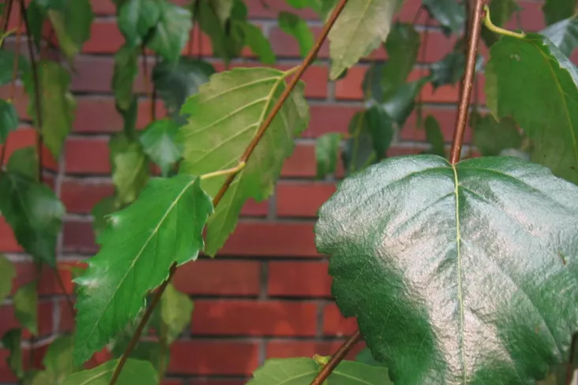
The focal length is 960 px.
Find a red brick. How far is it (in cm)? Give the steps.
Position in the image: (255, 317)
Edges: (193, 317), (315, 319)
Apparent span = sqrt((315 - 193)^2 + (319 - 317)^2) = 122 px
Actual span: about 20.0 cm
Distance = focal length * actual span / apparent span = 960 * 20.0 / 122 = 157.4 cm
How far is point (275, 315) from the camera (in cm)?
158.0
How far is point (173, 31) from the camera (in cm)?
105.1
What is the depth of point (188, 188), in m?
0.726
